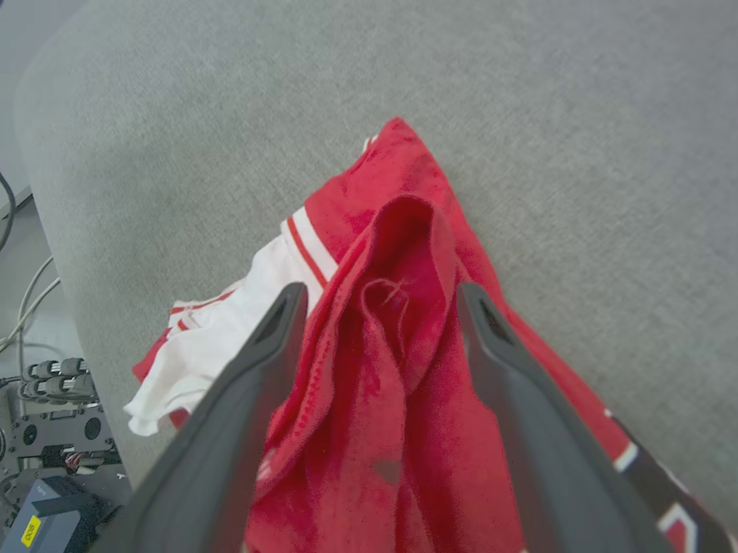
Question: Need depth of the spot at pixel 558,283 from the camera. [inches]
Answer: About 6.0in

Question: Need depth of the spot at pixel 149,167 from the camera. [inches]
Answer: About 10.1in

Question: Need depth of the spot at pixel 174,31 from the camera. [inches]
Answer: About 12.1in

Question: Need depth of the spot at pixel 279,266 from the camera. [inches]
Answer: About 6.4in

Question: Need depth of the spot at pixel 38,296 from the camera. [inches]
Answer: About 28.1in

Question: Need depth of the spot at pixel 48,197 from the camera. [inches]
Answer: About 11.5in

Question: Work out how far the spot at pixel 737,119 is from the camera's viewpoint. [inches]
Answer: About 6.2in

